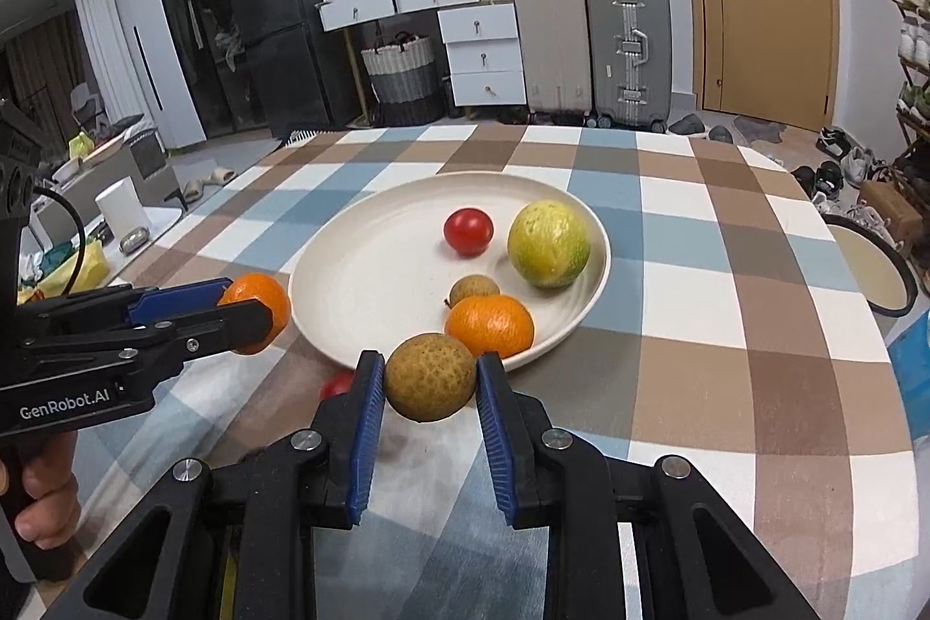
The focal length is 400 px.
If the gripper always grabs whichever remaining object is closest to the camera, would it grab the brown round fruit near (430, 385) later than the red tomato near (468, 230)?

No

If this photo were flipped left to right, would the small orange near (490, 327) appear to the right or left of the large orange near (273, 290)?

Left

Which is horizontally closer to the left edge of the image, the small orange near (490, 327) or the large orange near (273, 290)?

The large orange

